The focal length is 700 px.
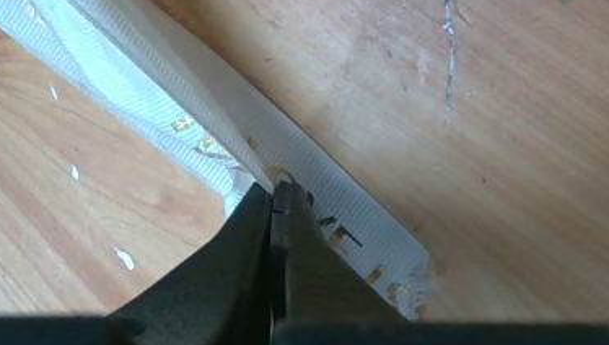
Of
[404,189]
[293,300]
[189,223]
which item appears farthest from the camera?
[189,223]

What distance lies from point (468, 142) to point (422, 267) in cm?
2.8

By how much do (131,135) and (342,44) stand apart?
0.204 feet

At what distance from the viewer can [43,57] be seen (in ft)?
0.485

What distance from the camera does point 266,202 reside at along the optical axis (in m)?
0.130

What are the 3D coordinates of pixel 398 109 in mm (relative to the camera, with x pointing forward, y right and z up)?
(139, 19, 13)

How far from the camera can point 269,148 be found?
0.145 meters

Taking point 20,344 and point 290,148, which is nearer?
point 20,344

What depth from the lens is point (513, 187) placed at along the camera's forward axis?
132 millimetres

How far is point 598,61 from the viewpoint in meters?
0.120

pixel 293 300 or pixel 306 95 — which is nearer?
pixel 293 300

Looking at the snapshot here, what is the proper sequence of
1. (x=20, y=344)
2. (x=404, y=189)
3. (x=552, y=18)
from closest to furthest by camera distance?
(x=20, y=344), (x=552, y=18), (x=404, y=189)

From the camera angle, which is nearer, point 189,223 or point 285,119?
point 285,119

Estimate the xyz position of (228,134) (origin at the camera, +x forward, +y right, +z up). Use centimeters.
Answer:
(14.0, -1.5, 0.8)

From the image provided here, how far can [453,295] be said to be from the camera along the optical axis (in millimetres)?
143

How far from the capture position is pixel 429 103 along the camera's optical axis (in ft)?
0.445

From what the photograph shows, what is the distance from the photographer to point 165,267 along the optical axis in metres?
0.177

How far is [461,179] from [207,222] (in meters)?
0.063

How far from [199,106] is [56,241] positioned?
0.262 feet

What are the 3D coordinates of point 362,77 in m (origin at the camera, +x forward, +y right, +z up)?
(0.141, 0.012, 0.019)

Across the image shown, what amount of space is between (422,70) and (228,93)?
0.134 feet

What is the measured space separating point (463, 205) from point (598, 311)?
3.1cm

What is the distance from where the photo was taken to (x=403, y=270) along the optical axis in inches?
5.65
